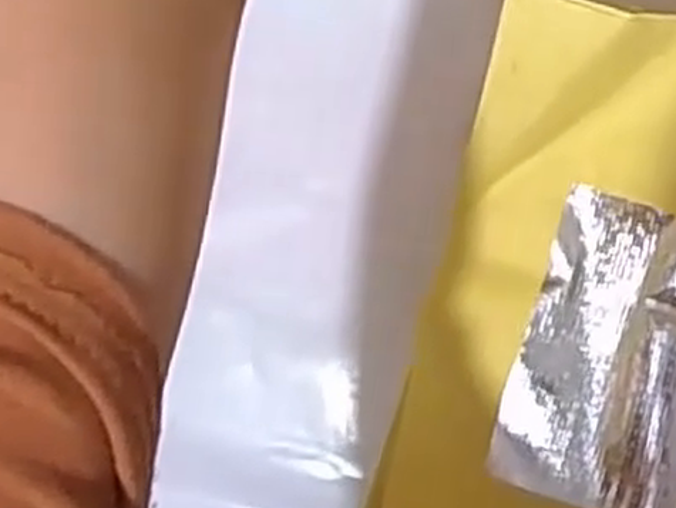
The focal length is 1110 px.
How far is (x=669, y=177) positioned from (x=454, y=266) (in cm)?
7.9

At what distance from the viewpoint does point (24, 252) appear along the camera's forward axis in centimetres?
17.8

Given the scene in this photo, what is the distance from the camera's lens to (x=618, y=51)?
0.356m

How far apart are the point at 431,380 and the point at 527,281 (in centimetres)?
4.7

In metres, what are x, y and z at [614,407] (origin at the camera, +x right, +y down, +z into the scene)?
(0.094, 0.052, 0.368)

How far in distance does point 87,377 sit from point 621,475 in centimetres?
23.5

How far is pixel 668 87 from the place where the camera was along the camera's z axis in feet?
1.167

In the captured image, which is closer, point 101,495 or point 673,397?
point 101,495

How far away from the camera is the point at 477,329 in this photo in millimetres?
376

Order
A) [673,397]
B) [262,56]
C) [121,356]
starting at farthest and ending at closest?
[262,56] → [673,397] → [121,356]

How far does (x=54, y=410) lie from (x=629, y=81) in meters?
0.241

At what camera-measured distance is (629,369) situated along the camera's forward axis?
1.202 ft

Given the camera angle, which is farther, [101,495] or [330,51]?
[330,51]

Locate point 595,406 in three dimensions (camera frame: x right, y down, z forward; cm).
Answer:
(8.8, 5.2, 37.0)

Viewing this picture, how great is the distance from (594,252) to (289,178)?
0.739ft

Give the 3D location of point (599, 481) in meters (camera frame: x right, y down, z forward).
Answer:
(0.089, 0.077, 0.366)

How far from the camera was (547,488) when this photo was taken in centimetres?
37.2

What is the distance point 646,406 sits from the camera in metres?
0.365

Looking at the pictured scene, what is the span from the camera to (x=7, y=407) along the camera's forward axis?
0.177 metres

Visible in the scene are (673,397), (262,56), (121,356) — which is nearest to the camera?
(121,356)

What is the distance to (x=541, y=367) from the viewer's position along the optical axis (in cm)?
37.8

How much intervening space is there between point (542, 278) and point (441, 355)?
0.044m

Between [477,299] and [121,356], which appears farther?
[477,299]
